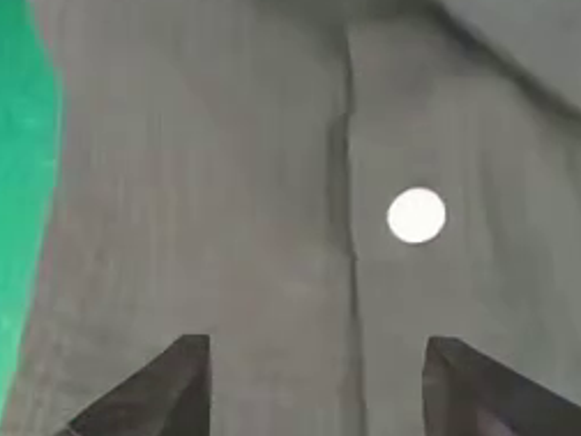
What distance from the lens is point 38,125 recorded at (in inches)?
9.88

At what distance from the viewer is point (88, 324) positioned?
0.179 meters

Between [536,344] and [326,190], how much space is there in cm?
5.6

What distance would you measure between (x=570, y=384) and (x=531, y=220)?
34 mm

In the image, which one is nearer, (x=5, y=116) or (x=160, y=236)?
(x=160, y=236)

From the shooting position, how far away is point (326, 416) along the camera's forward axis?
0.515 feet

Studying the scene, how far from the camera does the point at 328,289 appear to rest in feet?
0.548

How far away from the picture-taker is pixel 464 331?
15.6cm

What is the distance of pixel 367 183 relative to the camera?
0.563 feet

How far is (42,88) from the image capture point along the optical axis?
25.6 cm

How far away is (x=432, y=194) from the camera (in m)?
0.168

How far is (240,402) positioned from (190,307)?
0.026 meters

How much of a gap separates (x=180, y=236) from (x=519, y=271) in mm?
78

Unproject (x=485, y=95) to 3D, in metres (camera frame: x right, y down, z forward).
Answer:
(0.044, -0.028, 0.175)

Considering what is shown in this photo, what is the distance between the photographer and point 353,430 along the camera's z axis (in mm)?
155

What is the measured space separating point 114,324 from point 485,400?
113 millimetres

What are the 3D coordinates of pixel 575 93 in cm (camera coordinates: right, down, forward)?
(6.1, -2.7, 16.8)

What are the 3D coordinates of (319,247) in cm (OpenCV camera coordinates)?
(0.6, 0.7, 17.1)

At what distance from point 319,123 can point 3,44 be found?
5.74 inches
